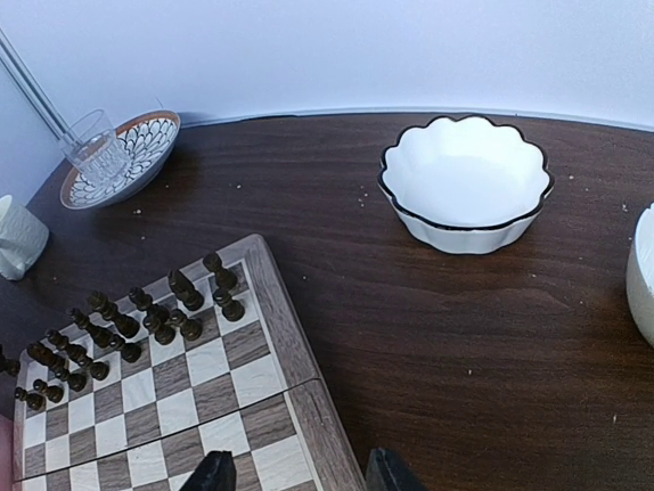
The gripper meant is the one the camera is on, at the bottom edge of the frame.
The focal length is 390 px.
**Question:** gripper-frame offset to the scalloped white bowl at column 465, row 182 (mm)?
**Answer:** 147 mm to the right / 26 mm up / 253 mm forward

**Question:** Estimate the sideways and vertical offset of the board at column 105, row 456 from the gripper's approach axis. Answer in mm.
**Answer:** 140 mm to the left / 137 mm down

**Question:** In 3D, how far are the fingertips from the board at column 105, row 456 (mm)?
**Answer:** 218 mm

